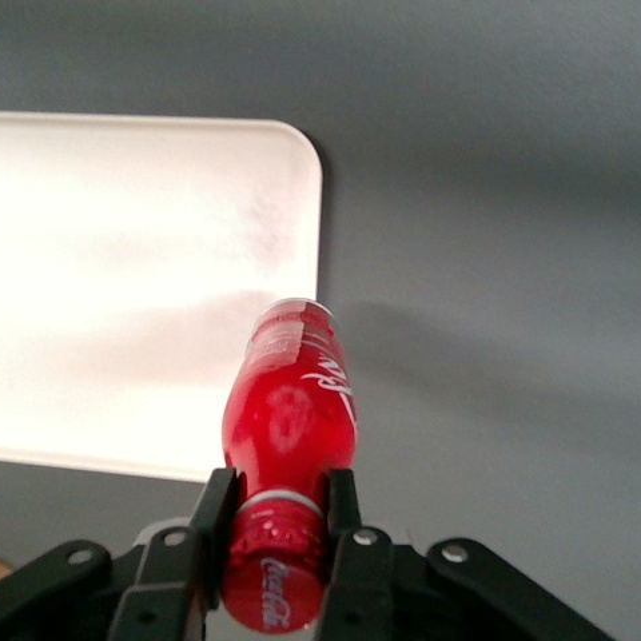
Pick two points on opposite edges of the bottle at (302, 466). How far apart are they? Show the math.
Real size ≈ 3.8 cm
Edge pixels: (227, 466), (349, 466)
Size in pixels = 349 - 227 = 122 px
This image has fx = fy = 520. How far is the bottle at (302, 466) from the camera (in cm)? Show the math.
Distance from the camera = focal length * real size / size in pixels = 520 * 3.8 / 122 = 16.2 cm
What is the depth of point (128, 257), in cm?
36.7
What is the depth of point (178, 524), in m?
0.117
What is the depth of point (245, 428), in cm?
16.4
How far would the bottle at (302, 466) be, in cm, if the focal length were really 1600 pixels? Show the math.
Distance from the camera = focal length * real size / size in pixels = 1600 * 3.8 / 122 = 49.8 cm
